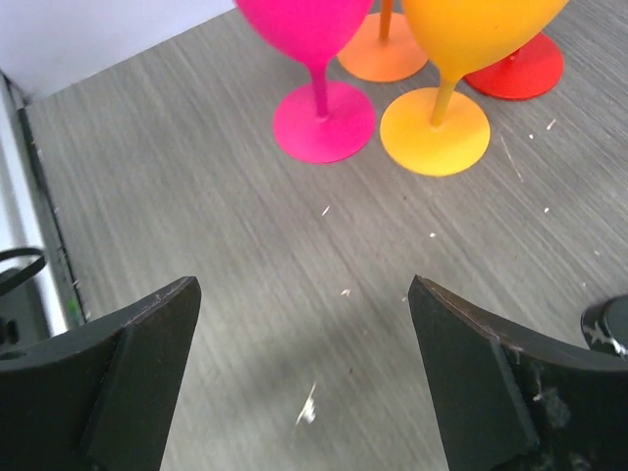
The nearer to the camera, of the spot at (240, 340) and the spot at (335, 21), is the spot at (335, 21).
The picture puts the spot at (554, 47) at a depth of 11.1 inches.
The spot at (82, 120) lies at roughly 12.2 inches from the camera.
